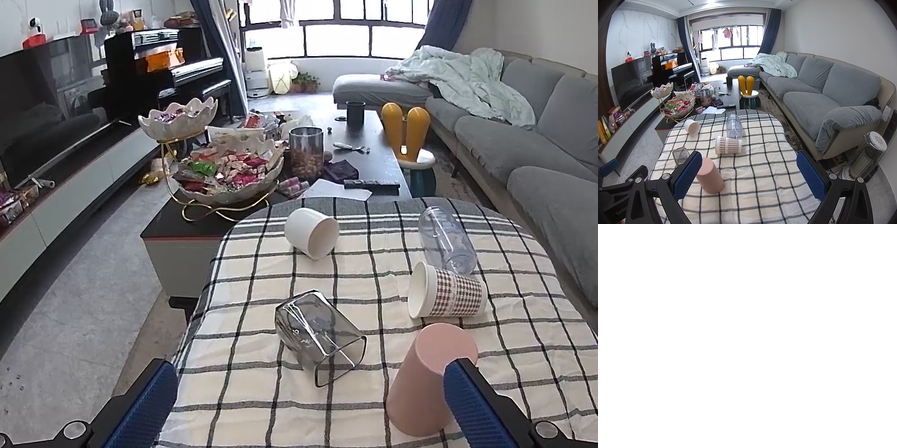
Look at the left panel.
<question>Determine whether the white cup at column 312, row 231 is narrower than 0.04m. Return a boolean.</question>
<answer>False</answer>
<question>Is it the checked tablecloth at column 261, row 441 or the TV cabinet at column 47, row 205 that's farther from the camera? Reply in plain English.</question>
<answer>the TV cabinet</answer>
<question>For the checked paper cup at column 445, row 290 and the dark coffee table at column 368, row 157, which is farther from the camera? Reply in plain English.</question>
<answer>The dark coffee table is further away.</answer>
